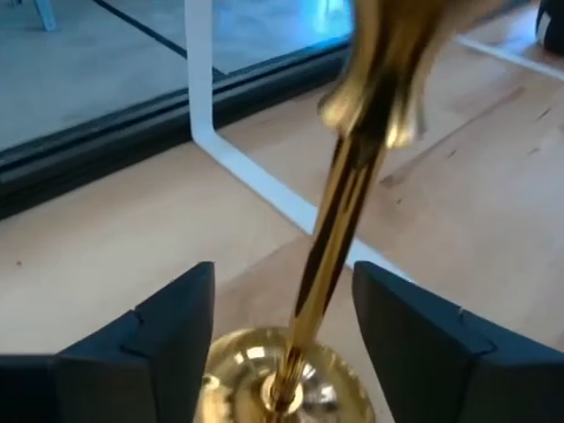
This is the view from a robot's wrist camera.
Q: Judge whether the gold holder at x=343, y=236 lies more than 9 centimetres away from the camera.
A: no
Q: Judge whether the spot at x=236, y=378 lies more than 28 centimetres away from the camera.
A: no
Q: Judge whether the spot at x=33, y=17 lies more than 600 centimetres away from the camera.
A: no
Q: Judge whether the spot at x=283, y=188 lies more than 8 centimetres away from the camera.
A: yes
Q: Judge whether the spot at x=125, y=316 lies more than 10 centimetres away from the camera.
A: no
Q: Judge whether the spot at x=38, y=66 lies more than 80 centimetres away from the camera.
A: yes
